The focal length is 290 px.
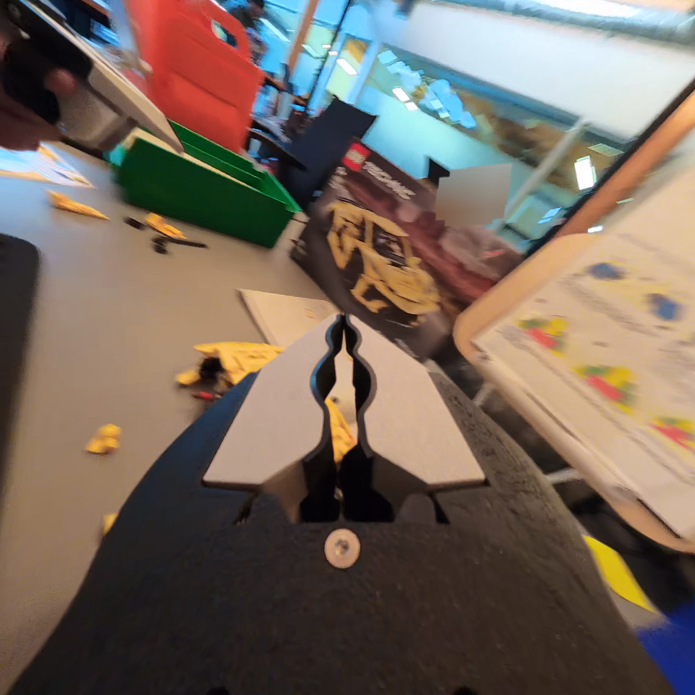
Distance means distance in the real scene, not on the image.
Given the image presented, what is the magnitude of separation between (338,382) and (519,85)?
4.684 meters

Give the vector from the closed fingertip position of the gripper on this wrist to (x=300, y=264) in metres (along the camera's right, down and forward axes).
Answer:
(-0.103, -0.168, 0.489)

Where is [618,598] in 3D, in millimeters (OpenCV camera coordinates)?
(369, 342, 397)

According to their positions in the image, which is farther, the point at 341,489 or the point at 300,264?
the point at 300,264

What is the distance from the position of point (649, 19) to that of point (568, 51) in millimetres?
759

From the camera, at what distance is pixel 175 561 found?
0.048m

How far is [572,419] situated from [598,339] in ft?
0.345

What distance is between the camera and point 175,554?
0.052 m

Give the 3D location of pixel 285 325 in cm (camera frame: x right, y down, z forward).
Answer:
(-9.3, -3.3, 43.8)

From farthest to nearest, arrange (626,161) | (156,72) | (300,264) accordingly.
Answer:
(626,161), (156,72), (300,264)

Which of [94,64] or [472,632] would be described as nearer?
[472,632]

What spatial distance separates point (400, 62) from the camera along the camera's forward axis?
15.401ft

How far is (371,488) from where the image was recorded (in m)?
0.247

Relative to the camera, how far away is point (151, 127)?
0.230 meters

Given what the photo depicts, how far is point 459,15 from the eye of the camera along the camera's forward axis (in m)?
3.705

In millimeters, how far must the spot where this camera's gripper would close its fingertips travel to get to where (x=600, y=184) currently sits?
1616

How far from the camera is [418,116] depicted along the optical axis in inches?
175.93

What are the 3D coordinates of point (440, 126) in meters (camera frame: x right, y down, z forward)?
(1.358, -3.238, 4.266)

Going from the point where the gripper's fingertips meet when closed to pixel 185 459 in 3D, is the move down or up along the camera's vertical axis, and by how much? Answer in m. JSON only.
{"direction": "down", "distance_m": 0.042}

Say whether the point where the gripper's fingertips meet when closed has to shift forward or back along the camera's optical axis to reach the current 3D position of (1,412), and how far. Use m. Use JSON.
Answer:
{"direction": "forward", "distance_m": 0.027}

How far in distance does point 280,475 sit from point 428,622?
3.7 centimetres

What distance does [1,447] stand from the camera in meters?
0.170

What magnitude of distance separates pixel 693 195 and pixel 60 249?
751mm

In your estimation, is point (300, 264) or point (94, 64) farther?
point (300, 264)

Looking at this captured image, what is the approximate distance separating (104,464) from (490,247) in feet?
1.663

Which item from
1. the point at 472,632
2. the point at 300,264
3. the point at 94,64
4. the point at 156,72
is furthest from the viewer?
the point at 156,72

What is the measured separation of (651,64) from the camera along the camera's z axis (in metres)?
2.614
